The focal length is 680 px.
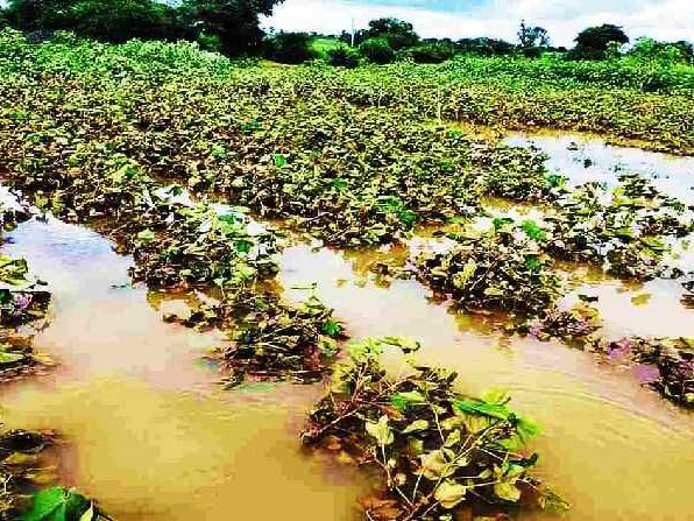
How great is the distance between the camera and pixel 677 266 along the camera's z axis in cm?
664

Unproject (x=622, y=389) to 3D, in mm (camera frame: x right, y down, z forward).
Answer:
(1708, 804, 4341)

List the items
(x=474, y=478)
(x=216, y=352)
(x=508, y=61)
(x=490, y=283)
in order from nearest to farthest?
1. (x=474, y=478)
2. (x=216, y=352)
3. (x=490, y=283)
4. (x=508, y=61)

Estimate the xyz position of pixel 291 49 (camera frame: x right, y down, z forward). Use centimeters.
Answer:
(-330, -1252, 4041)

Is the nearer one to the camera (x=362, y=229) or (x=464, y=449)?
(x=464, y=449)

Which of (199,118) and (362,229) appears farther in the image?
(199,118)

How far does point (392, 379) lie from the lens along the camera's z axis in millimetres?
4268

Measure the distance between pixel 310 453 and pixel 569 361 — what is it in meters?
2.07

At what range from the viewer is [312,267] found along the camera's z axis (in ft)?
20.4

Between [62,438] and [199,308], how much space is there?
1.69 meters

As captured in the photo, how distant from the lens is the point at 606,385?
4.39 metres

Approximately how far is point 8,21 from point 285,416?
39.6m

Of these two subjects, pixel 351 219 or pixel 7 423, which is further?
pixel 351 219

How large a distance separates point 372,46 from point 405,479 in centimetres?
4166

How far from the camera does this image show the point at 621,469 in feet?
11.8

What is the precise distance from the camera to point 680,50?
33.0 m

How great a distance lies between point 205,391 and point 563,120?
14649 mm

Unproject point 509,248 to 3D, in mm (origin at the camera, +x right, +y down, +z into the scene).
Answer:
(1428, -103, 6106)

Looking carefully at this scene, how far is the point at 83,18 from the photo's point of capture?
35.2 metres

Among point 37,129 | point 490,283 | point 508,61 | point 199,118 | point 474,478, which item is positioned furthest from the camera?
point 508,61

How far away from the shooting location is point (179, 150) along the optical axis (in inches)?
388

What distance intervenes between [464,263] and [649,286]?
170cm

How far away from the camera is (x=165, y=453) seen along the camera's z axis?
3455 mm
